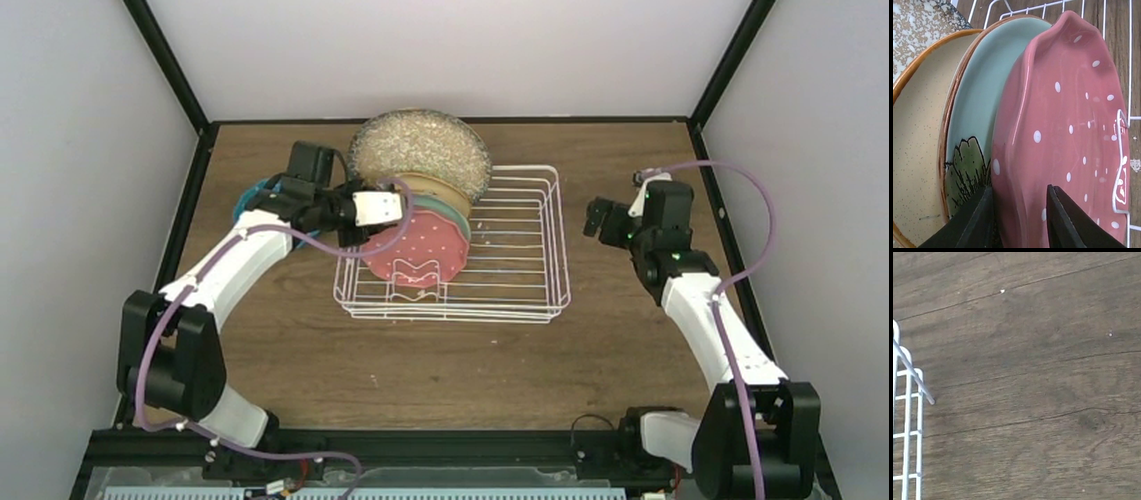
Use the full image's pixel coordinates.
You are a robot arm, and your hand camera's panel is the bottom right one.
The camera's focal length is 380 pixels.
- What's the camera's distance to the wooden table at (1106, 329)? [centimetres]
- Roughly 29.3 cm
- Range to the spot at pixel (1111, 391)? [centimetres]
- Roughly 27.2 cm
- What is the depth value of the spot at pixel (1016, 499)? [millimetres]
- Roughly 257 mm
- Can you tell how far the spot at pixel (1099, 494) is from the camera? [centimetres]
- Roughly 24.5 cm
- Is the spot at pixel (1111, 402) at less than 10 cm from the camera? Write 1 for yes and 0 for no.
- 0
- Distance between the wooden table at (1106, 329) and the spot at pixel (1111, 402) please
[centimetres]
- Roughly 6.0 cm
